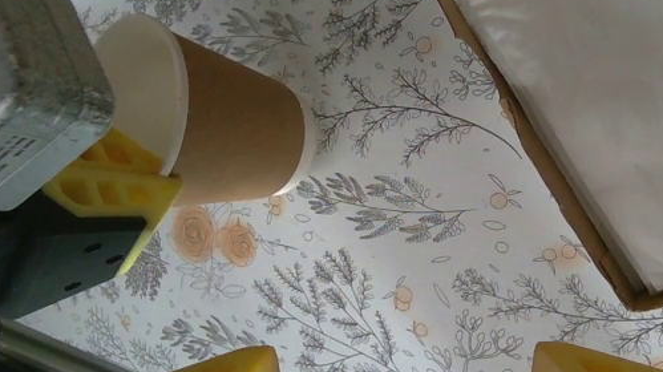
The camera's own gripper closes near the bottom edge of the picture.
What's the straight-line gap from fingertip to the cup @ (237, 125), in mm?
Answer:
161 millimeters
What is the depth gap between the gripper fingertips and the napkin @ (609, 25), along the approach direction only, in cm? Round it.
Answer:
14 centimeters
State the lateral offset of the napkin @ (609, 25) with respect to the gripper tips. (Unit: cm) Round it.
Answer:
right 8 centimeters
